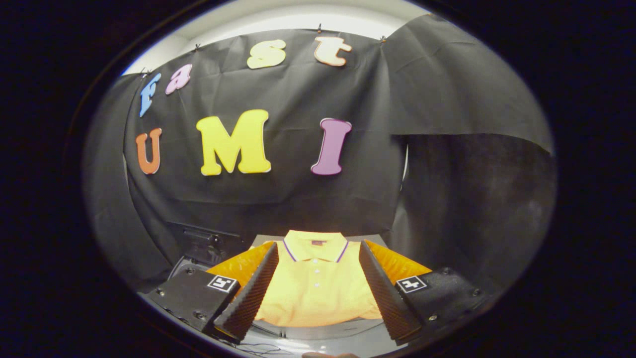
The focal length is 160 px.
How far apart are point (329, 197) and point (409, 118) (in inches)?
21.13

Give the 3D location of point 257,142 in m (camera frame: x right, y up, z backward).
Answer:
(-0.275, 0.183, -0.618)

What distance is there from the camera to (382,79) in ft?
1.931

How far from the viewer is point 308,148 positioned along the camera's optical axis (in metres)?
0.664

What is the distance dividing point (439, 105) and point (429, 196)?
0.409 metres

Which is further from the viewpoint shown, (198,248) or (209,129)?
(209,129)

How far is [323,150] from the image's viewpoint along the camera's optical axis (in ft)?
2.221

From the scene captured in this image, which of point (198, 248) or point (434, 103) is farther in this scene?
point (198, 248)

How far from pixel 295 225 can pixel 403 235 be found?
56.3 cm

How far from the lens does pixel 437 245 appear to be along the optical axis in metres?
0.462

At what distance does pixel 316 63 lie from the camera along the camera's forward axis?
531 mm

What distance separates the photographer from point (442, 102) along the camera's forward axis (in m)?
0.327

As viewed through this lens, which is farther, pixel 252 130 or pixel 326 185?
pixel 326 185

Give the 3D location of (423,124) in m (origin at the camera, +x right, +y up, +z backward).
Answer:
(0.354, 0.229, -0.447)

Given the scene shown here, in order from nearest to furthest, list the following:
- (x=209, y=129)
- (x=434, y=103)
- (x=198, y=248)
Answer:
1. (x=434, y=103)
2. (x=198, y=248)
3. (x=209, y=129)

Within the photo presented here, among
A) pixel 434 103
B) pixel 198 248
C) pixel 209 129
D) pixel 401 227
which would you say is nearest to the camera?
pixel 434 103

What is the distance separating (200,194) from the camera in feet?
2.119

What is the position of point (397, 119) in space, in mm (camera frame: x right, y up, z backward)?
(326, 304, -591)

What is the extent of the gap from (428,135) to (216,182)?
96.6 cm

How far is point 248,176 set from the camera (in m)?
0.661

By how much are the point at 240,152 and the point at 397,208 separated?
82.2cm

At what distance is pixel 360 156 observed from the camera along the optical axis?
2.277ft

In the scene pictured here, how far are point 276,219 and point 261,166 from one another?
305 mm
